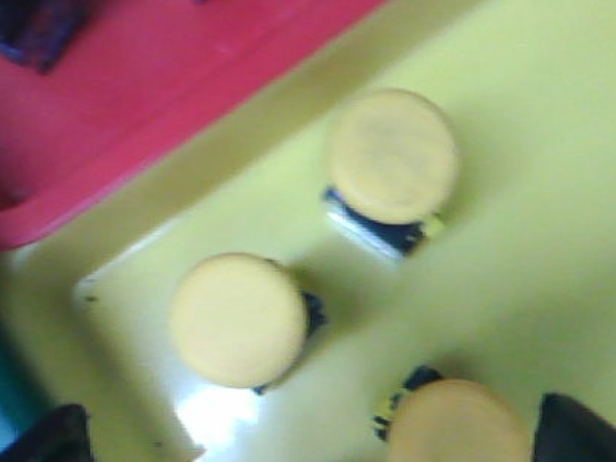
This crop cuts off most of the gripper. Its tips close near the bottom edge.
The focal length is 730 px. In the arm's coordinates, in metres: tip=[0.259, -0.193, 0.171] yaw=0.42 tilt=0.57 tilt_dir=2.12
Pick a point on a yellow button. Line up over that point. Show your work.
Yellow button: pixel (392, 145)
Going straight down, the gripper lands at: (361, 430)
Gap right in the image ~ 0.014 m
Gap up in the image ~ 0.081 m
Image right, in the arm's axes = (cos(yaw), sin(yaw)) = (cos(0.42), sin(0.42)) = (0.913, 0.408)
Image up, in the arm's axes = (-sin(yaw), cos(yaw)) = (-0.408, 0.913)
Move = gap right * image right + gap up * image up = 0.014 * (0.913, 0.408) + 0.081 * (-0.408, 0.913) = (-0.020, 0.080) m
Target = tip + move = (0.259, -0.193) + (-0.020, 0.080) = (0.239, -0.113) m
Distance to move = sqrt((-0.020)**2 + 0.080**2) = 0.082 m
Lined up already (within 0.02 m)? 0.082 >= 0.02, so no
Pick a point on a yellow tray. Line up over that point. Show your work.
Yellow tray: pixel (604, 267)
Going straight down, the gripper lands at: (361, 430)
Gap right in the image ~ 0.092 m
Gap up in the image ~ 0.057 m
Image right, in the arm's axes = (cos(yaw), sin(yaw)) = (cos(0.42), sin(0.42)) = (0.913, 0.408)
Image up, in the arm's axes = (-sin(yaw), cos(yaw)) = (-0.408, 0.913)
Move = gap right * image right + gap up * image up = 0.092 * (0.913, 0.408) + 0.057 * (-0.408, 0.913) = (0.061, 0.090) m
Target = tip + move = (0.259, -0.193) + (0.061, 0.090) = (0.320, -0.103) m
Distance to move = sqrt(0.061**2 + 0.090**2) = 0.109 m
Lined up already (within 0.02 m)? 0.109 >= 0.02, so no
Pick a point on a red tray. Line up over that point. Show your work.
Red tray: pixel (5, 149)
Going straight down, the gripper lands at: (361, 430)
Gap right in the image ~ -0.137 m
Gap up in the image ~ 0.112 m
Image right, in the arm's axes = (cos(yaw), sin(yaw)) = (cos(0.42), sin(0.42)) = (0.913, 0.408)
Image up, in the arm's axes = (-sin(yaw), cos(yaw)) = (-0.408, 0.913)
Move = gap right * image right + gap up * image up = -0.137 * (0.913, 0.408) + 0.112 * (-0.408, 0.913) = (-0.171, 0.046) m
Target = tip + move = (0.259, -0.193) + (-0.171, 0.046) = (0.088, -0.147) m
Distance to move = sqrt((-0.171)**2 + 0.046**2) = 0.177 m
Lined up already (within 0.02 m)? 0.177 >= 0.02, so no
